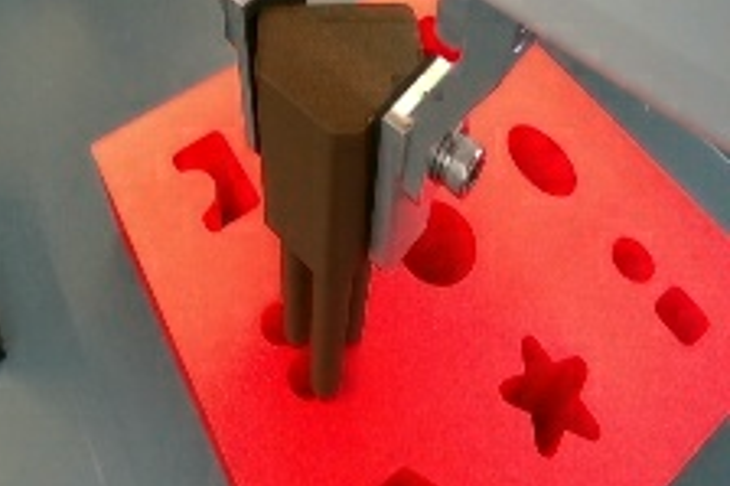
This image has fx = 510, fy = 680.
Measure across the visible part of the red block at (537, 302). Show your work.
Real size ≈ 23.1 cm
Edges: (217, 445), (712, 225)
Size in the image = √((712 − 217)² + (445 − 225)²) = 542 px
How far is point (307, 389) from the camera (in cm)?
20.7
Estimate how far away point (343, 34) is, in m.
0.122
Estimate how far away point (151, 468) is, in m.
0.229
